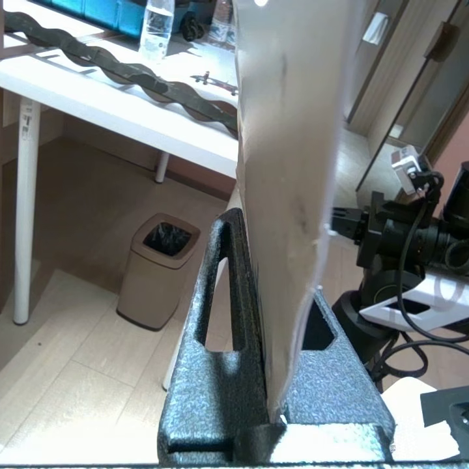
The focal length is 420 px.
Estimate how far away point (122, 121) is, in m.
0.743
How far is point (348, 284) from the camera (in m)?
1.821
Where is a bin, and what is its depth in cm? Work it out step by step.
Position in the image: (156, 270)
Endpoints: (136, 324), (175, 216)
Size in pixels = sqrt((175 - 136)**2 + (324 - 216)**2) = 115 px
True size ~ 35.4 cm
Distance = focal length * true size / size in pixels = 420 * 35.4 / 115 = 129.3 cm
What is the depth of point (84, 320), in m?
1.265
